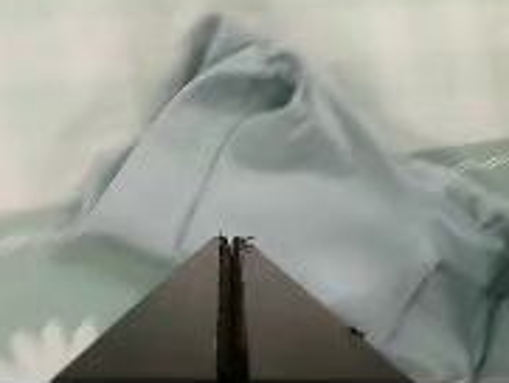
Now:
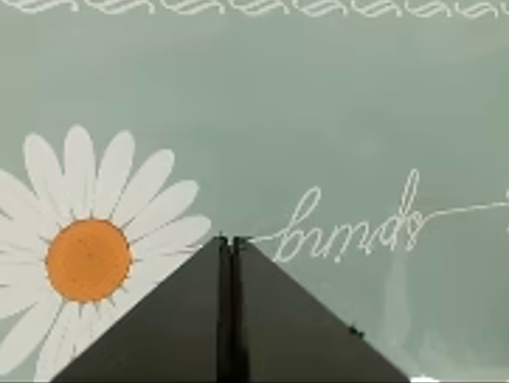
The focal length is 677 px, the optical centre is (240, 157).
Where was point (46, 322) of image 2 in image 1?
out of view
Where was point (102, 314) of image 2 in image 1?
out of view
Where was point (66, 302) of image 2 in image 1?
out of view
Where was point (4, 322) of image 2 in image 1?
out of view
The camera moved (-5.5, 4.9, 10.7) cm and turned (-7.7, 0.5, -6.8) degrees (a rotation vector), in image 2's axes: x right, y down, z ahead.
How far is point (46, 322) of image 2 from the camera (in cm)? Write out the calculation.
In image 1: out of view, so can't triangulate
Depth ≈ 29.5 cm
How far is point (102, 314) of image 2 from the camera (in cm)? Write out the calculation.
In image 1: out of view, so can't triangulate
Depth ≈ 30.5 cm
